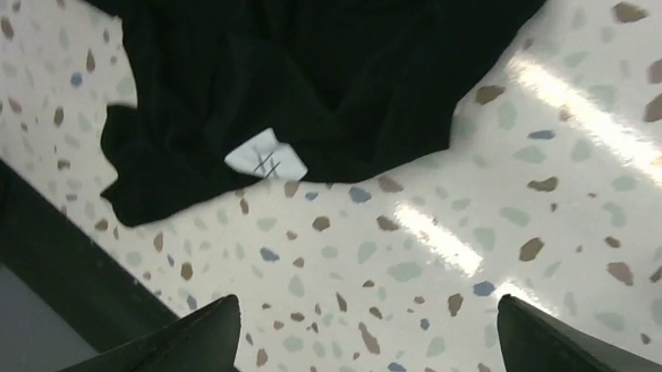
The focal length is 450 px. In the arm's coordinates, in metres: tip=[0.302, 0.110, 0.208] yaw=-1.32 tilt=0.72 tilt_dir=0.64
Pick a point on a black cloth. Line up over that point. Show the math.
Black cloth: at (212, 27)
Going straight down, the gripper lands at: (455, 221)
Gap right in the picture ≈ -0.193 m
Gap up in the picture ≈ 0.146 m
Picture right, in the arm's axes = (cos(yaw), sin(yaw)) = (cos(-1.32), sin(-1.32)) = (0.248, -0.969)
Picture up, in the arm's axes = (-sin(yaw), cos(yaw)) = (0.969, 0.248)
Move = gap right × picture right + gap up × picture up = -0.193 × (0.248, -0.969) + 0.146 × (0.969, 0.248) = (0.094, 0.223) m
Goal = tip + move = (0.302, 0.110) + (0.094, 0.223) = (0.396, 0.333) m
Distance to move = √(0.094² + 0.223²) = 0.242 m
Lined up before the move (within 0.02 m)? 0.242 ≥ 0.02, so no
